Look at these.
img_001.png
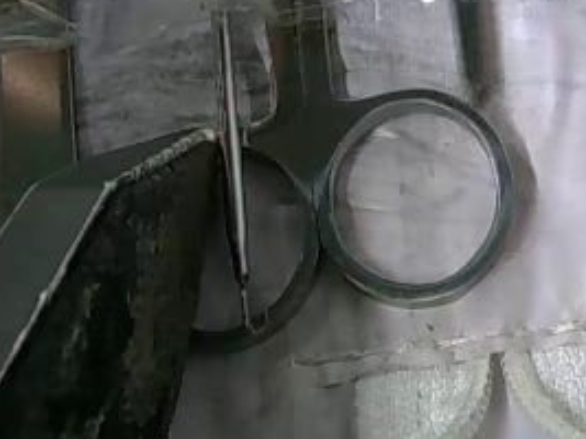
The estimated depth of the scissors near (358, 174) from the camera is 102 mm.
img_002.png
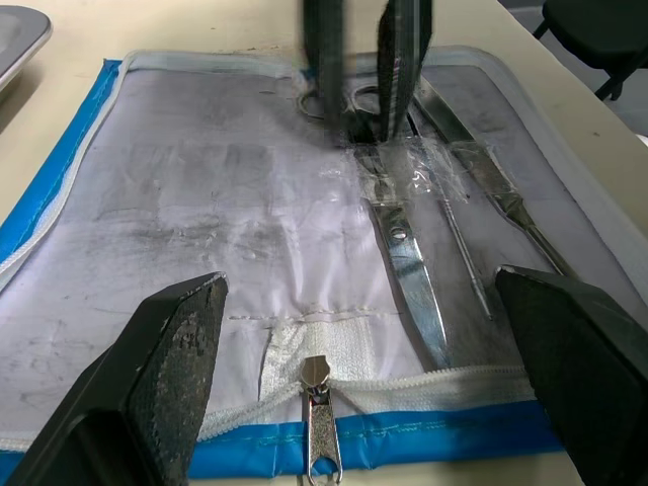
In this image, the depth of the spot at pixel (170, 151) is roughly 137 mm.
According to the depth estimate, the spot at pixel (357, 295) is 101 mm from the camera.
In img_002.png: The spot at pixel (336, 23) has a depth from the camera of 131 mm.
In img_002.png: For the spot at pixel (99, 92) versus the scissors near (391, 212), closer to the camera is the scissors near (391, 212).
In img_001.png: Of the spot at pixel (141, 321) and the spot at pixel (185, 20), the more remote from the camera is the spot at pixel (185, 20).
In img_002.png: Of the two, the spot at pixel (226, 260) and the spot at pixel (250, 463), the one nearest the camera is the spot at pixel (250, 463).
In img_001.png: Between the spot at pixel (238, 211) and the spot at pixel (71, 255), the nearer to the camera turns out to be the spot at pixel (71, 255).
